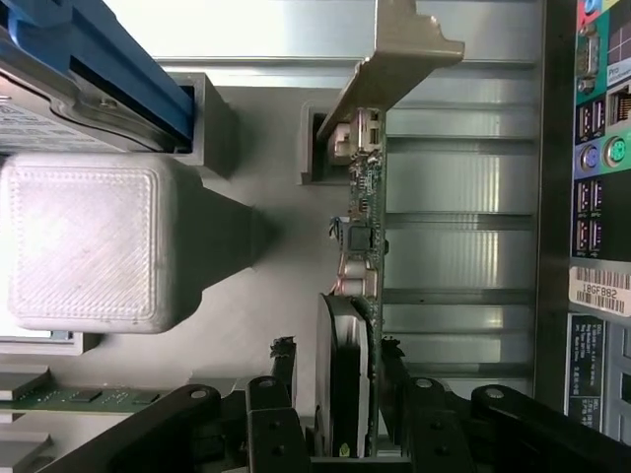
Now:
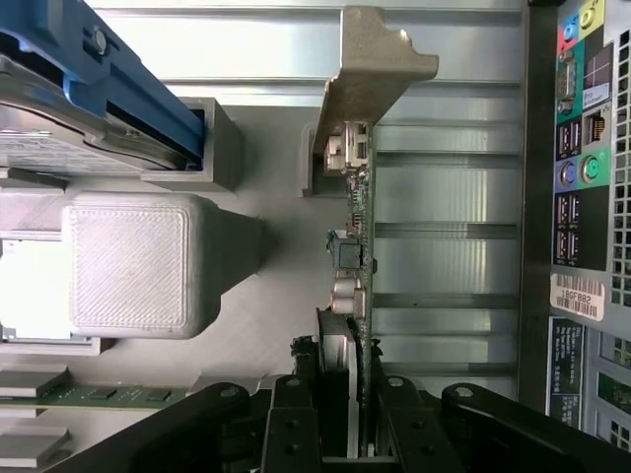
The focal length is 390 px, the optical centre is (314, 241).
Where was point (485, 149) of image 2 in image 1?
[498, 133]
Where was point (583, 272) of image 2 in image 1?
[607, 264]
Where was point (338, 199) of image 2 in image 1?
[341, 186]
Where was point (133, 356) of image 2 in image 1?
[119, 355]
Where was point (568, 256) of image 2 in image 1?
[589, 247]
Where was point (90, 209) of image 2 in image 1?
[34, 170]
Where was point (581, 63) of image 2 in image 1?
[605, 37]
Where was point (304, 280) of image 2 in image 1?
[303, 274]
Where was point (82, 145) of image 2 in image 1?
[50, 116]
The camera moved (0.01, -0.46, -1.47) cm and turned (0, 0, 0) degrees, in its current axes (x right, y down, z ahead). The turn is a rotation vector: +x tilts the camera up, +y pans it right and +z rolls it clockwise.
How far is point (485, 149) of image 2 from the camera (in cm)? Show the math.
Same point in image 1: (498, 133)
Lens distortion: small
Corrected for the turn = (498, 133) rotated by (0, 0, 0) degrees = (498, 133)
Parallax in y = 133 - 149 = -16 px
Pixels from centre = 133 - 241 = -108 px
Depth = (focal length × move down - pixels from centre × move ahead) / parallax = (390 × (-0.46) - (-108) × (-1.47)) / (-16) = (-179.4 - 158.76) / (-16) = -338.16 / (-16) = 21.1 cm
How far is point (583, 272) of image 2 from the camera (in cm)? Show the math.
Same point in image 1: (607, 264)
Lens distortion: small
Corrected for the turn = (607, 264) rotated by (0, 0, 0) degrees = (607, 264)
Parallax in x = 607 - 583 = 24 px
Pixels from centre = 607 - 314 = 293 px
Depth = (focal length × move right - pixels from centre × move ahead) / parallax = (390 × 0.01 - 293 × (-1.47)) / 24 = (3.9 - (-430.71)) / 24 = 434.61 / 24 = 18.1 cm
